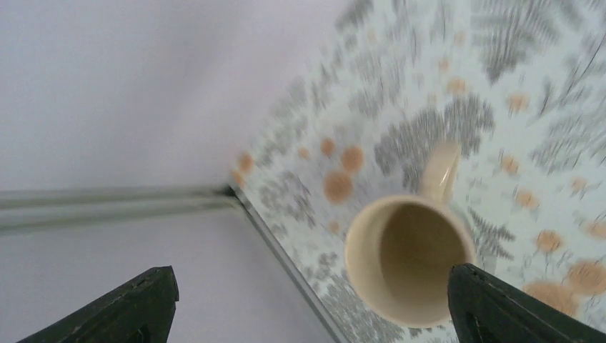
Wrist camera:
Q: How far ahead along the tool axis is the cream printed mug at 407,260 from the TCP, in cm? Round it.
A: 17 centimetres
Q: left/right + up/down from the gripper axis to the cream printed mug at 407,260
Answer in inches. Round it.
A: right 4 inches; down 5 inches
